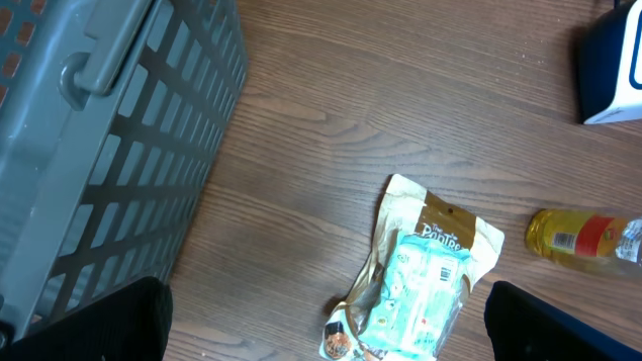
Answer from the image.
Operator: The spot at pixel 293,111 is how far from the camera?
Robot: ~39.9 centimetres
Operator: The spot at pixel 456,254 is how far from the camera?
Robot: ~34.6 centimetres
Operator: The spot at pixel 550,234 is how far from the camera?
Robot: ~35.7 centimetres
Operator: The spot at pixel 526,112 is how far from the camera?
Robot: ~40.0 centimetres
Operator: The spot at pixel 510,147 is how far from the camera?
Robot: ~39.8 centimetres
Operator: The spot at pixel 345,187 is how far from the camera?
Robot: ~39.5 centimetres
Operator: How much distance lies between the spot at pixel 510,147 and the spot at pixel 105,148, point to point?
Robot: ~41.3 centimetres
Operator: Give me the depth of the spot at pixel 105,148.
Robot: ~16.3 centimetres
